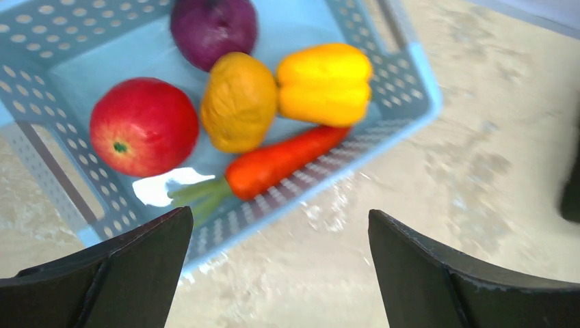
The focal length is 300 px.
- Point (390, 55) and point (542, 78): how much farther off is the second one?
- 11.3 cm.
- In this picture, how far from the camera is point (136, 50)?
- 27.1 cm.
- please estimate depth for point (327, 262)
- 33.0 cm.
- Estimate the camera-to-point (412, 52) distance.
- 24.6 cm.
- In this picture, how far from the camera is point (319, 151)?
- 29.1 cm.
